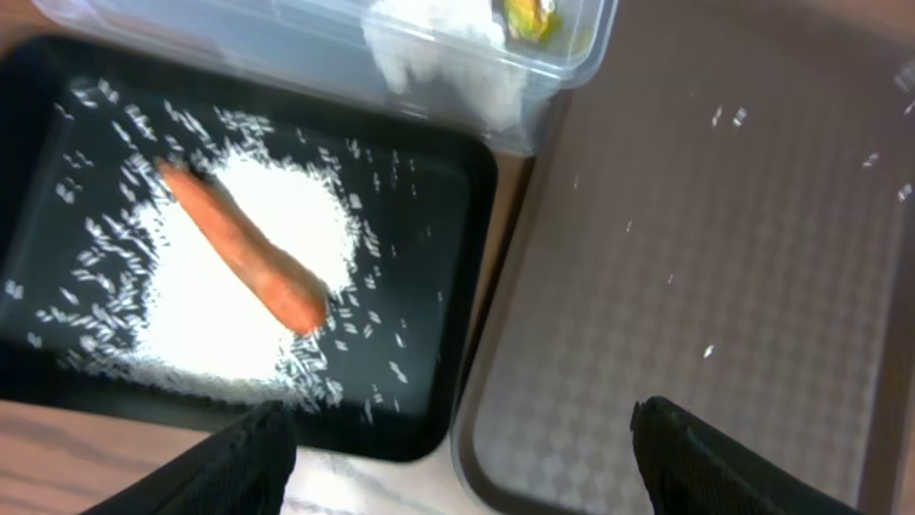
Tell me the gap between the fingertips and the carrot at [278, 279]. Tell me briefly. The gap is 7.5 in.
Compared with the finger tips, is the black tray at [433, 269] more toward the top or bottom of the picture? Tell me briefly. The black tray at [433, 269] is closer to the top edge than the finger tips.
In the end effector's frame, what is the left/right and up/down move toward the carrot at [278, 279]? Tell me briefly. Go 3.9 in to the left and 2.0 in down.
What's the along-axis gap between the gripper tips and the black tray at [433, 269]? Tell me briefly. That'd be 7.5 in.
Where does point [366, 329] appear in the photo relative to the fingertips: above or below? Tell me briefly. Point [366, 329] appears above the fingertips in the photo.
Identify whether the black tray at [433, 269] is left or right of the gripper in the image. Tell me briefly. The answer is left.
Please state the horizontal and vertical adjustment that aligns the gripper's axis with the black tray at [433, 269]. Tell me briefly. Shift 0.7 in to the left and 2.5 in down.
